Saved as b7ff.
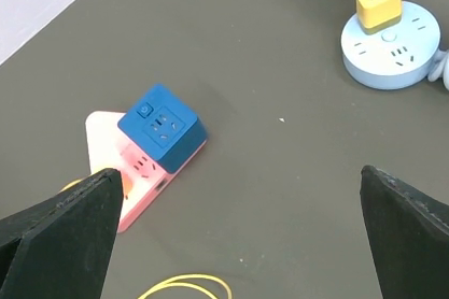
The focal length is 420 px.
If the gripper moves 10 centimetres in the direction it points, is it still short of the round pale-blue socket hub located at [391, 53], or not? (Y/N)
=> Y
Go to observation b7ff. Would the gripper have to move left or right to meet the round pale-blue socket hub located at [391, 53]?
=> Right
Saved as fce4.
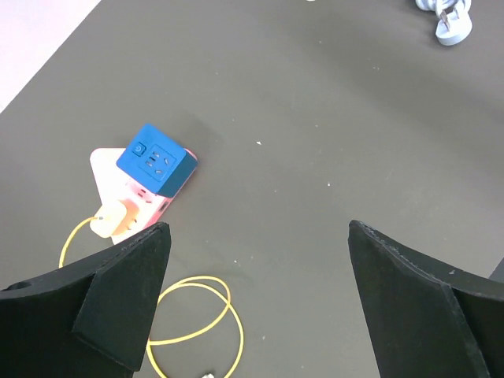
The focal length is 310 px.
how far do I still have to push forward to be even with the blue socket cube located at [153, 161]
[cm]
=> 15.6 centimetres
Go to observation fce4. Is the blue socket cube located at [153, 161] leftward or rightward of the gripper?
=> Left
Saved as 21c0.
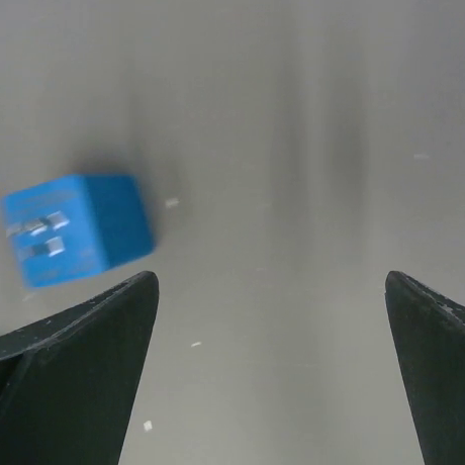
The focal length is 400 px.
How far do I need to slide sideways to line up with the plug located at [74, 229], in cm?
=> Left: 11.6 centimetres
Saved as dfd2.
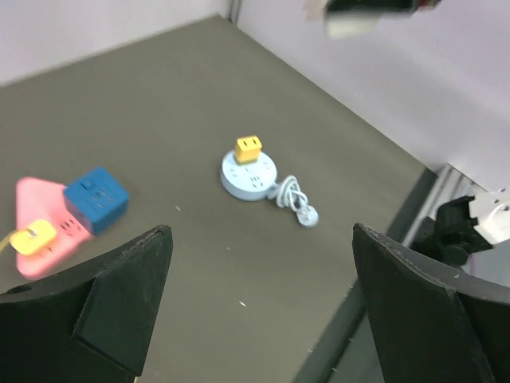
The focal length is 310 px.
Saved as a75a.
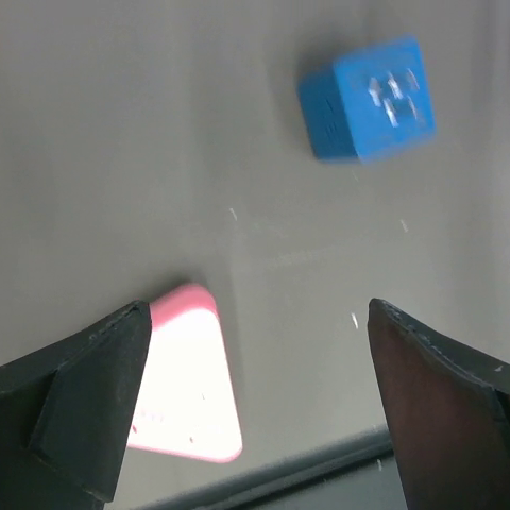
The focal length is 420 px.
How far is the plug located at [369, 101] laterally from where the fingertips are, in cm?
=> Right: 6.5 centimetres
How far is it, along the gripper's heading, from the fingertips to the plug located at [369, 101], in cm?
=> 14.7 centimetres
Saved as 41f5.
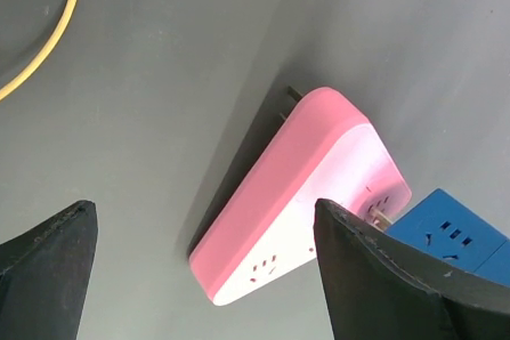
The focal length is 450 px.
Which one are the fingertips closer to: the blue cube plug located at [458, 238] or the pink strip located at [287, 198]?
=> The pink strip
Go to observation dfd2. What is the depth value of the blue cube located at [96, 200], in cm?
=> 39.6 centimetres
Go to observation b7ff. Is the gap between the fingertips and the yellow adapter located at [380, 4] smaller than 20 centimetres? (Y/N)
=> N
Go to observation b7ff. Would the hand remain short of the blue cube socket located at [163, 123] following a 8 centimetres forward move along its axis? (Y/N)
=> Y
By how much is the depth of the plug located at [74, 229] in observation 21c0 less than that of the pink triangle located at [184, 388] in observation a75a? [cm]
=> 4.5 centimetres
